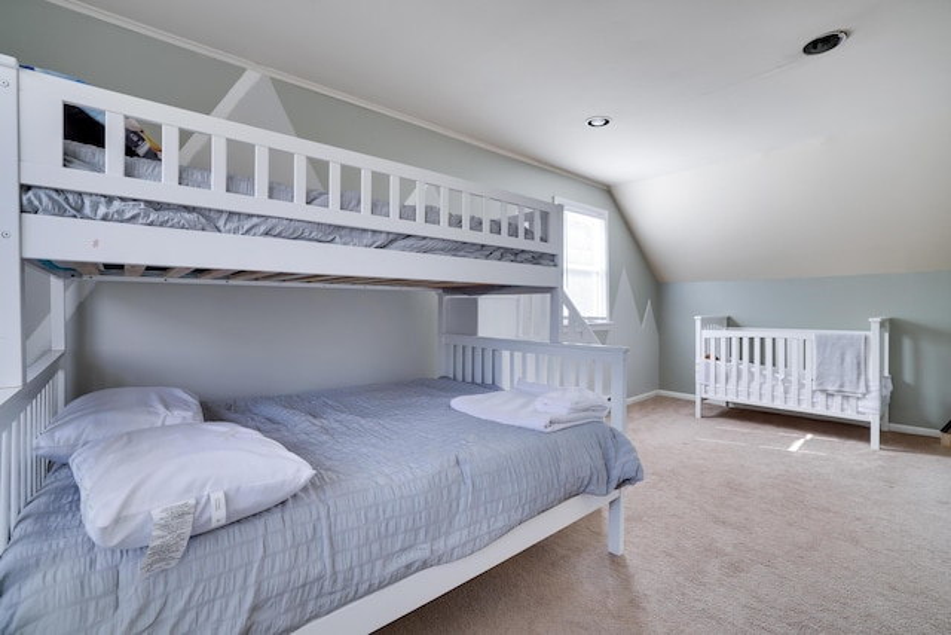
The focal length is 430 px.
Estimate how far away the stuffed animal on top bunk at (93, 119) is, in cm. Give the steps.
Opposite edges: (22, 64), (145, 158)
Physical span ≈ 44.2 cm
Span in the image = sqrt((145 - 22)^2 + (158 - 64)^2) = 155 px
Distance from the camera = focal length * physical span / span in the image = 430 * 44.2 / 155 = 122.6 cm
